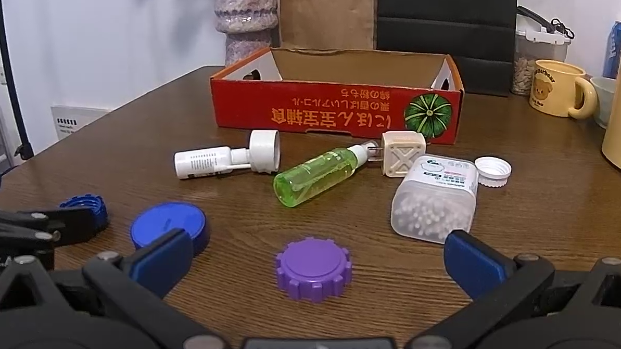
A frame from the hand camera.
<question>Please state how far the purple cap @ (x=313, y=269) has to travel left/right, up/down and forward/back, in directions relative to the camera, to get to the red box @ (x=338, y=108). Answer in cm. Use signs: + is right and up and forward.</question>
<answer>(2.7, 12.7, 23.1)</answer>
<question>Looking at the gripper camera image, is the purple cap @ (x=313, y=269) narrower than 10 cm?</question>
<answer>yes</answer>
